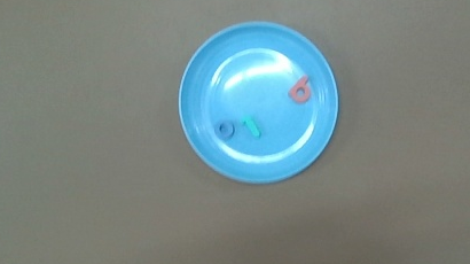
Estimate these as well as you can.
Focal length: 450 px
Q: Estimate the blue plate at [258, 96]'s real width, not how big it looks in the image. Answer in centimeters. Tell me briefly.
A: The width of the blue plate at [258, 96] is 19.9 centimeters.
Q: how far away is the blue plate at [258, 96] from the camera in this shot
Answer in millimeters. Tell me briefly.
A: The blue plate at [258, 96] sits 571 millimeters from the camera.
